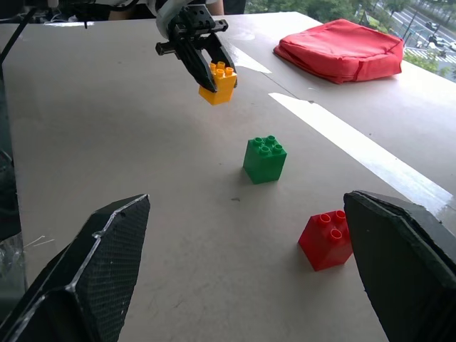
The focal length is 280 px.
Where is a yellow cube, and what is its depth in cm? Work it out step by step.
Position in the image: (217, 83)
Edge pixels: (210, 103), (226, 67)
Apparent size = √((226 - 210)² + (103 - 67)²) = 39 px
Real size ≈ 4.4 cm
Distance = focal length × real size / apparent size = 280 × 4.4 / 39 = 31.6 cm
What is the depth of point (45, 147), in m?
0.303
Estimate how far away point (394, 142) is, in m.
0.383
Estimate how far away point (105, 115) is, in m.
0.358
